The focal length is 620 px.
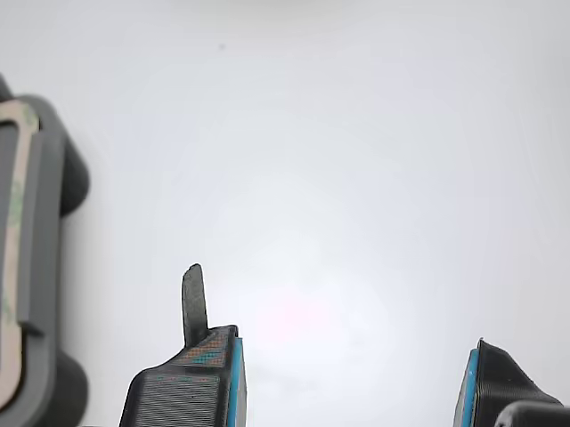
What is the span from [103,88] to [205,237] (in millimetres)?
122

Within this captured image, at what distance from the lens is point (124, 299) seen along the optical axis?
0.290 metres

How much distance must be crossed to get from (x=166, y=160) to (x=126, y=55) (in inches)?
3.44

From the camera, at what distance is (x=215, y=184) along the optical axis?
315mm

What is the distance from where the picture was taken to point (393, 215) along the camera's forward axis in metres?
0.305

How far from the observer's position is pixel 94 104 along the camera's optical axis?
342 mm

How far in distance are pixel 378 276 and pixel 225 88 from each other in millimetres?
139

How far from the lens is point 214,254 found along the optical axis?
0.981 feet

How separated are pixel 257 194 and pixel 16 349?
147 mm

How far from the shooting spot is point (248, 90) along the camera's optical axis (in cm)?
34.0

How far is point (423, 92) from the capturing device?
337 millimetres

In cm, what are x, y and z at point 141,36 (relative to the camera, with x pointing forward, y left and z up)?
(36.3, 9.8, 12.2)

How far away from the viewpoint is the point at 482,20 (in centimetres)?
36.2

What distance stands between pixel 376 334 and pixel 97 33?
10.25 inches

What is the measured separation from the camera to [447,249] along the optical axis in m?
0.296

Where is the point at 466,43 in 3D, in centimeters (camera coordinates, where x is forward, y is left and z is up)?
(35.3, -10.7, 11.5)

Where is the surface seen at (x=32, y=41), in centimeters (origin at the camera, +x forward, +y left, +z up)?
(37.0, 18.3, 13.0)

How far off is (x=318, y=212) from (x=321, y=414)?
0.101 meters
